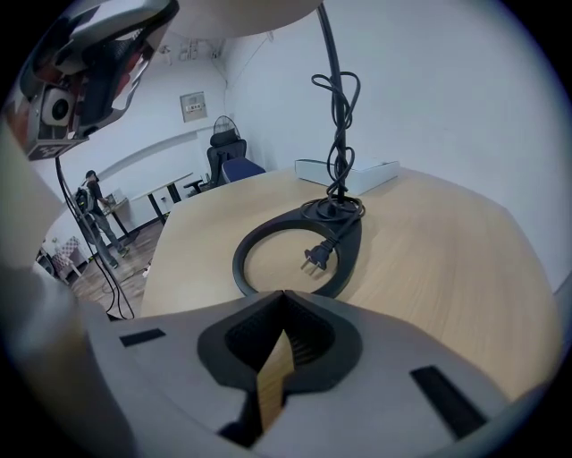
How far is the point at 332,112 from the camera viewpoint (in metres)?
0.151

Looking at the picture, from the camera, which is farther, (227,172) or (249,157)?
(249,157)

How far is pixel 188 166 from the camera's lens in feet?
7.102

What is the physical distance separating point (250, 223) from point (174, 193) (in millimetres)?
2056

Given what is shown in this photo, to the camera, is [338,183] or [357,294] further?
[338,183]

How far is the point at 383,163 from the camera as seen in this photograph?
33.2 cm

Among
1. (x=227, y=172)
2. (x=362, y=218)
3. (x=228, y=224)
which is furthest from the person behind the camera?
(x=227, y=172)

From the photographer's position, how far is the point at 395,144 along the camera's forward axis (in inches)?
21.08

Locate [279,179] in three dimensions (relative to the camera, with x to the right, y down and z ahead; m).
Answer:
(-0.029, -0.177, 0.489)

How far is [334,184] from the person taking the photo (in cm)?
18.3

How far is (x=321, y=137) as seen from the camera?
917 mm

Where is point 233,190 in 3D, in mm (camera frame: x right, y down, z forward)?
(-190, -130, 452)

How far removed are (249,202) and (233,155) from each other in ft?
4.202

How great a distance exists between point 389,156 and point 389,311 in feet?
2.740

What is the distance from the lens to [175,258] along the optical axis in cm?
18.8

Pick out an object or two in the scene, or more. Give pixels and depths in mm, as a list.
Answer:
- plug (313, 258): 145 mm

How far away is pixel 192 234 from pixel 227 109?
310.8 centimetres

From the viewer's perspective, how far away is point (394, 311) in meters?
0.092
